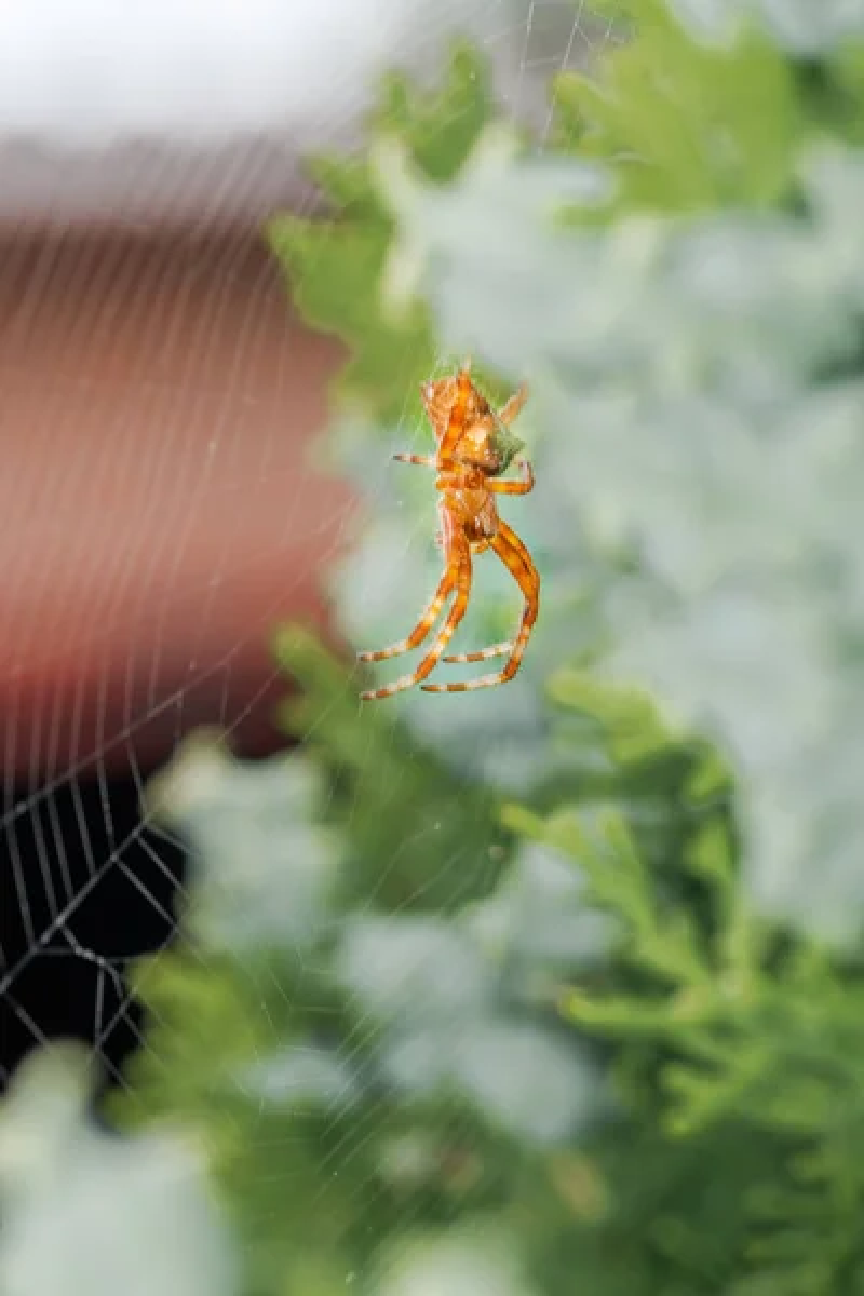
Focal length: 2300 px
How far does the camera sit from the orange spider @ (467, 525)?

About 15 centimeters from the camera.

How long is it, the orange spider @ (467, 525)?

It comes to about 2 centimeters.

